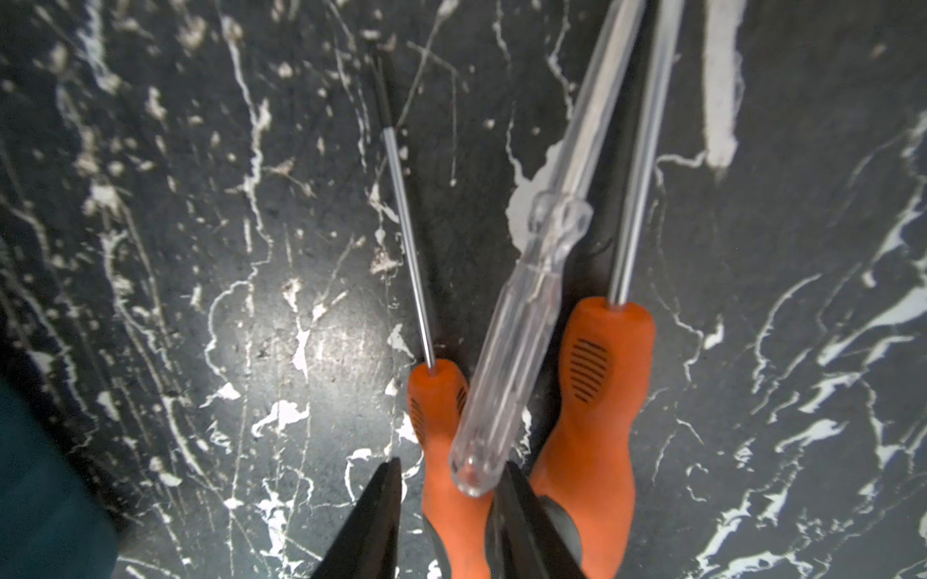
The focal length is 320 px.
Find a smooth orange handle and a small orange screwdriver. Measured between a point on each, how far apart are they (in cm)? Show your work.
Smooth orange handle: at (584, 475), depth ~ 9.1 cm
Small orange screwdriver: at (439, 379), depth ~ 9.3 cm
Difference across the image ~ 4.8 cm
Depth difference = 9.3 - 9.1 = 0.2 cm
Total distance = sqrt(difference across the image**2 + depth difference**2) = sqrt(4.8**2 + 0.2**2) = 4.8 cm
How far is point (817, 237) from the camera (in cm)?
8.9
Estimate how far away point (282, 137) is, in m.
0.08
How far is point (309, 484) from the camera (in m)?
0.12
